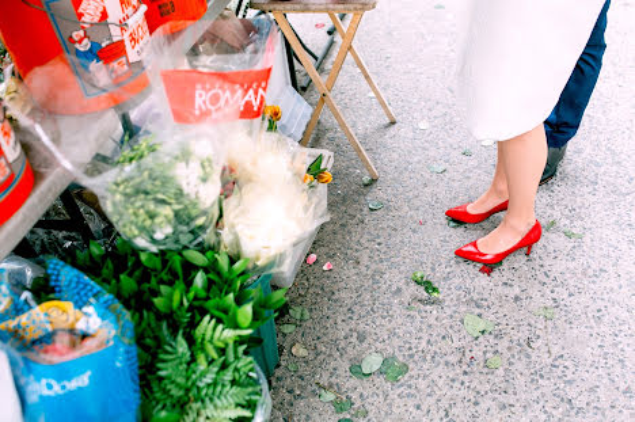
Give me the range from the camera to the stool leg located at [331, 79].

~221.7 cm

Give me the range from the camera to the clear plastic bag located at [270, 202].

~164.3 cm

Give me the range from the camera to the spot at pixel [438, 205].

~221.8 cm

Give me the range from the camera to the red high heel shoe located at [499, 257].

~198.3 cm

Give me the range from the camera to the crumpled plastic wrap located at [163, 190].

~139.6 cm

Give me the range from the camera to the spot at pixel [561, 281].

~194.4 cm

